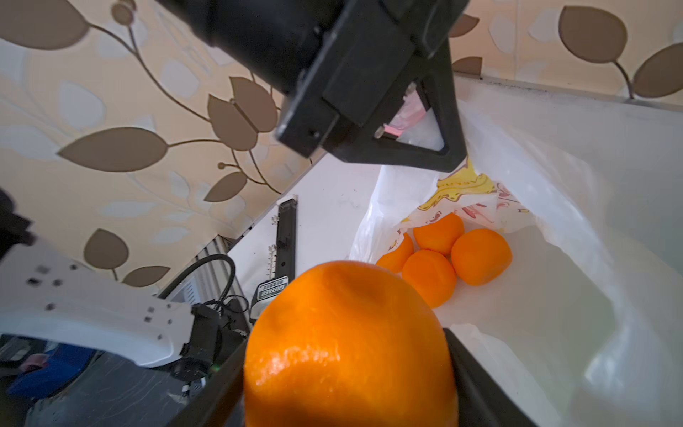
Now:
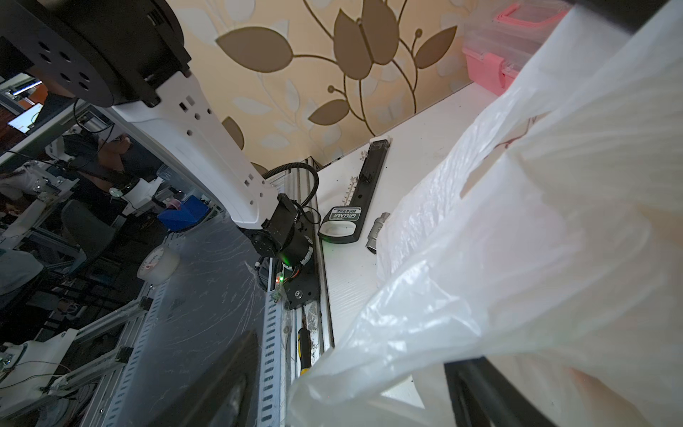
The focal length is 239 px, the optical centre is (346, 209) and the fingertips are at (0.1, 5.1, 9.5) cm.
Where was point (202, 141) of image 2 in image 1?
[71, 307]
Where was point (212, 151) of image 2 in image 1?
[88, 310]
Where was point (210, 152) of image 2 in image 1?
[86, 313]
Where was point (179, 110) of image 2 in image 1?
[30, 287]
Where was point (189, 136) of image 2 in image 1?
[51, 311]
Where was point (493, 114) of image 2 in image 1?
[364, 232]
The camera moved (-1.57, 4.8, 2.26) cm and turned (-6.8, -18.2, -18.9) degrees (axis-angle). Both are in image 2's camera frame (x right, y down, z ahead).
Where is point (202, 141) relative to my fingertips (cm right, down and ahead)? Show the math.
Match in image 1: (71, 307)
Lens distortion: small, but non-square pixels can throw off triangulation
Depth ≈ 26.6 cm
Right of the camera ≈ -16.2 cm
Down from the camera ≈ -7.0 cm
Offset = (right, down, depth) − fingertips = (-16.2, -7.0, 26.6) − (0.1, 5.1, 9.5) = (-16.3, -12.1, 17.1) cm
Between the fingers? no
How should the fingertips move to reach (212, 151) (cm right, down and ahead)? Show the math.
Match in image 1: (88, 310)
Lens distortion: small, but non-square pixels can throw off triangulation
Depth ≈ 27.7 cm
Right of the camera ≈ -15.6 cm
Down from the camera ≈ -6.3 cm
Offset = (right, down, depth) − fingertips = (-15.6, -6.3, 27.7) − (0.1, 5.1, 9.5) = (-15.7, -11.4, 18.2) cm
Between the fingers? no
